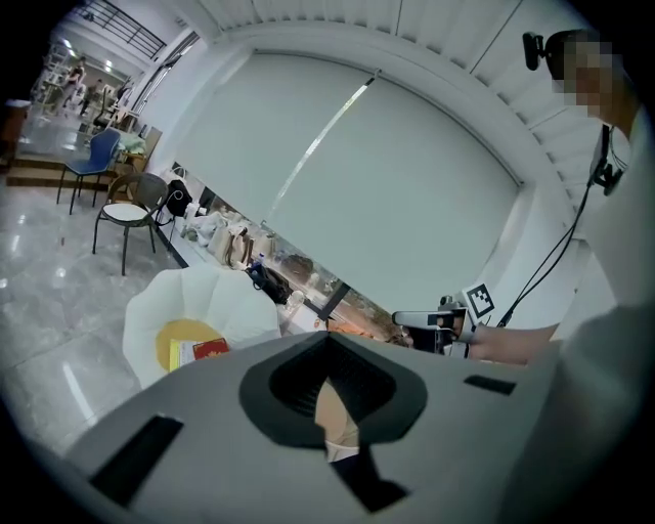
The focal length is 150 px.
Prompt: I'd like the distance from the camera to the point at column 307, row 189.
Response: 110.4 cm

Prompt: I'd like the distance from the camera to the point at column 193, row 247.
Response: 106.4 cm

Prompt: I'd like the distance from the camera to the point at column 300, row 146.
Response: 107.0 cm

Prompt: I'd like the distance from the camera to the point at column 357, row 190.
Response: 105.7 cm

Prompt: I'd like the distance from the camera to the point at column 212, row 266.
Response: 82.3 cm

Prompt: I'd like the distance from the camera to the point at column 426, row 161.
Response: 95.6 cm

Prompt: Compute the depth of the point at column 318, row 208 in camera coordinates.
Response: 110.9 cm

